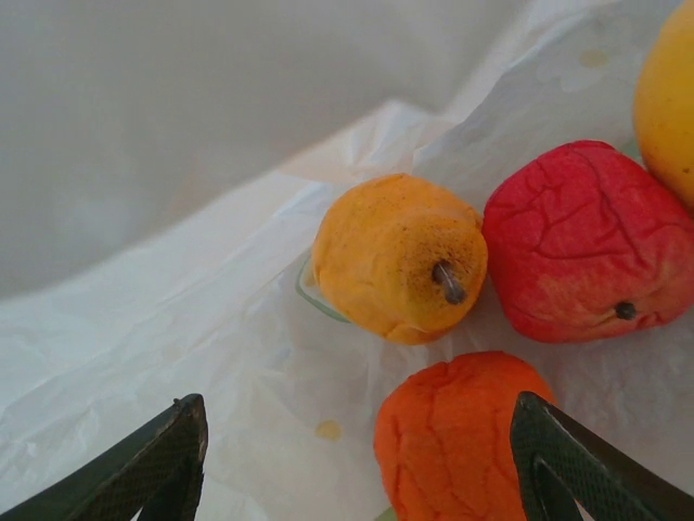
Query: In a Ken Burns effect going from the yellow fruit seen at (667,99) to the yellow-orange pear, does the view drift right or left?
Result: Left.
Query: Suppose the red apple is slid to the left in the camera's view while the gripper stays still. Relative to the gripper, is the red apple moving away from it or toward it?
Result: Toward it.
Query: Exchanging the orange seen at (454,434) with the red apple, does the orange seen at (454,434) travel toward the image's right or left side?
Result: Right.
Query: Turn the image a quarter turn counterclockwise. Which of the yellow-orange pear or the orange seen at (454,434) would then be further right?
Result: The orange.
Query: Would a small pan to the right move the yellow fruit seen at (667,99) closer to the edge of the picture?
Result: No.
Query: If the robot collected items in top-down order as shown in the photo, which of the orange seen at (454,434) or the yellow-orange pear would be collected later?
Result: The orange.
